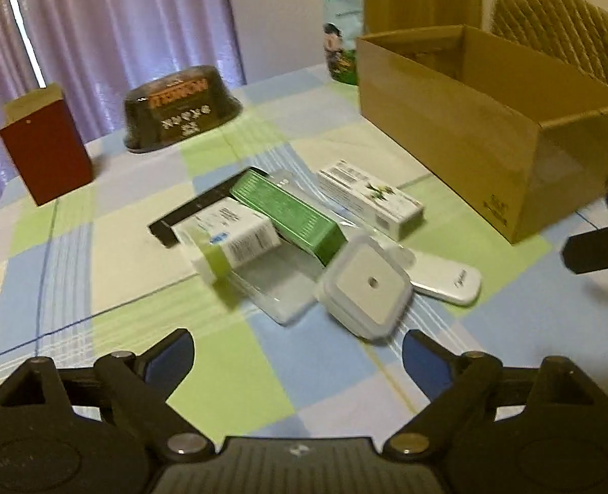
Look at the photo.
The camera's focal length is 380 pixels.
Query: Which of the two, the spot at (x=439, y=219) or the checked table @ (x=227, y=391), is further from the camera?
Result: the spot at (x=439, y=219)
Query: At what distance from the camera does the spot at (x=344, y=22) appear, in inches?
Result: 22.8 in
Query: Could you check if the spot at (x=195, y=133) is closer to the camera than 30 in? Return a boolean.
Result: true
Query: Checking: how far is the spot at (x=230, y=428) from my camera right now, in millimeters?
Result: 245 mm
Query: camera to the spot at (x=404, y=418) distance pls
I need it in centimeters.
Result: 23.5 cm
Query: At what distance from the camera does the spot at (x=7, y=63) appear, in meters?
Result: 0.986 m
